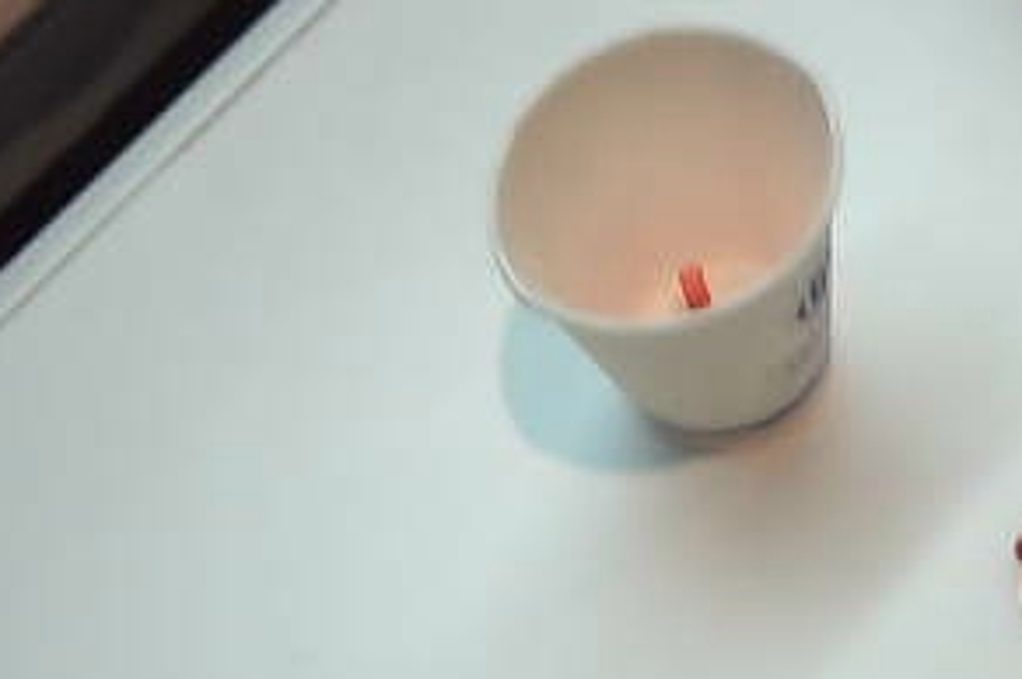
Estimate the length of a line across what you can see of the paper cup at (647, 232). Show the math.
True size: about 7.1 cm
Edge pixels: (491, 232), (834, 232)
Apparent size = 834 - 491 = 343 px
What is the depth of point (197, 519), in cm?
41.5
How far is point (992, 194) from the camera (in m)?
0.403
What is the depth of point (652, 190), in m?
0.367
